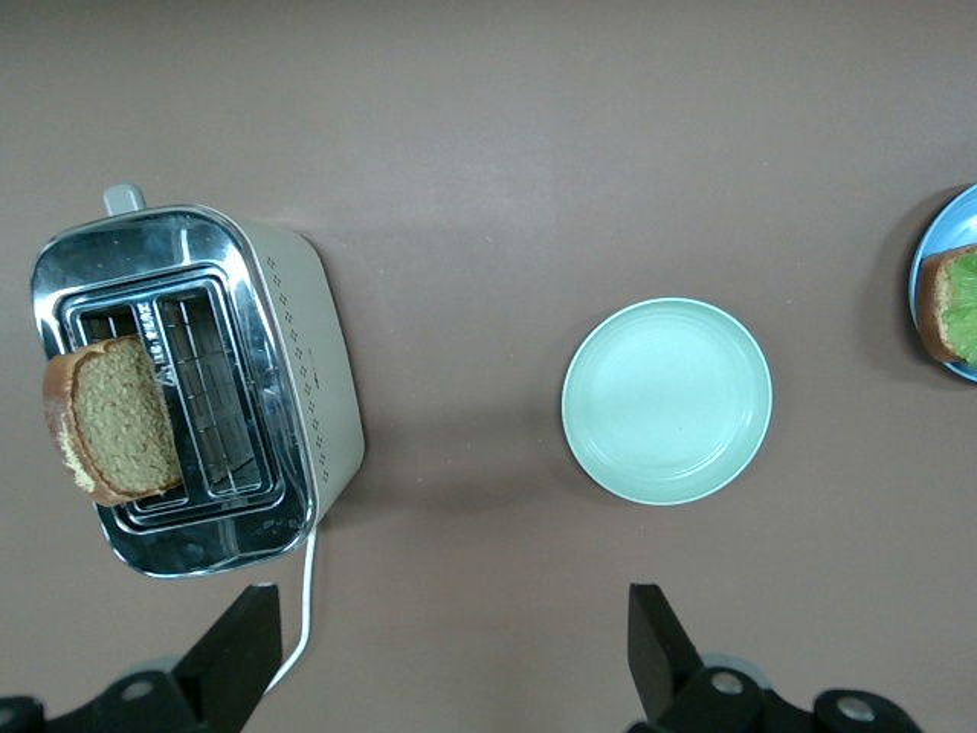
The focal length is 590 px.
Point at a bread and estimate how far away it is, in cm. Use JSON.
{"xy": [110, 428], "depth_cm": 37.1}
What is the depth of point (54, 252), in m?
0.373
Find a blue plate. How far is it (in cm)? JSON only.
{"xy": [666, 388], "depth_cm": 56.9}
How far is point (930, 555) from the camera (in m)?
0.602
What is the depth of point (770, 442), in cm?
58.4
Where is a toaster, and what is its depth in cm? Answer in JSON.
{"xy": [225, 298], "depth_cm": 38.1}
